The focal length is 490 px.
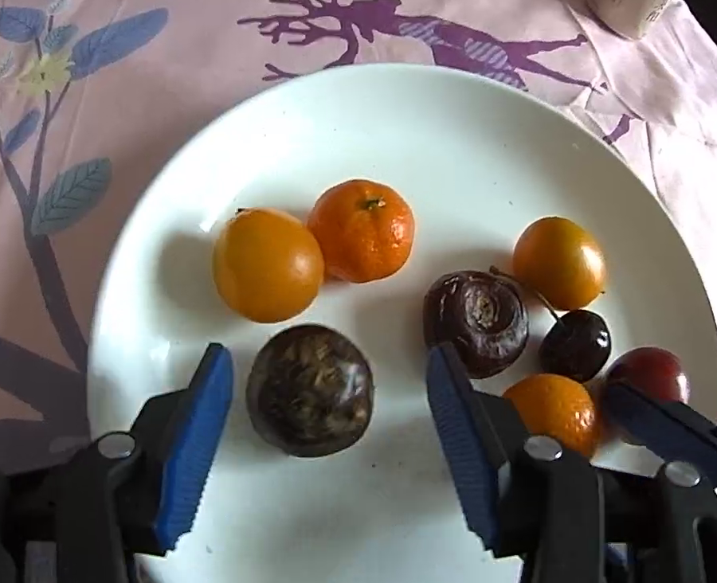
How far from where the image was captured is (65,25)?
0.208m

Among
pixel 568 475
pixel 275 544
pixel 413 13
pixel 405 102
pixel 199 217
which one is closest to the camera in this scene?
pixel 568 475

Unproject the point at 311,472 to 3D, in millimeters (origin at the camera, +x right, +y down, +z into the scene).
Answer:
(-15, 62, 158)

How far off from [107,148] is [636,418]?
237 mm

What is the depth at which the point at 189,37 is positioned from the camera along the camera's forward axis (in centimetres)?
22.1

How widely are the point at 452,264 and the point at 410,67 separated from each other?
89 mm

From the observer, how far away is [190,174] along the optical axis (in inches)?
6.32

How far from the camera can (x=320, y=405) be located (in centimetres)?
14.4

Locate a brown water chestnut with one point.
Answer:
(310,390)

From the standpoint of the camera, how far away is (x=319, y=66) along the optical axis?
0.229 meters

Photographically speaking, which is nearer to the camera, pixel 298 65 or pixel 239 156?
pixel 239 156

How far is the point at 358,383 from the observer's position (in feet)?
0.494

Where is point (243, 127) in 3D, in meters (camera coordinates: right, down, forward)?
(-0.043, -0.061, 0.172)

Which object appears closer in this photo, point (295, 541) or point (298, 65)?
point (295, 541)

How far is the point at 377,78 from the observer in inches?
7.70

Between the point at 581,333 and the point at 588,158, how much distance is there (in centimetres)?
9.2

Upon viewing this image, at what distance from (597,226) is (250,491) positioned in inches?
7.47

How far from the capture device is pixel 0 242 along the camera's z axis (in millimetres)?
165
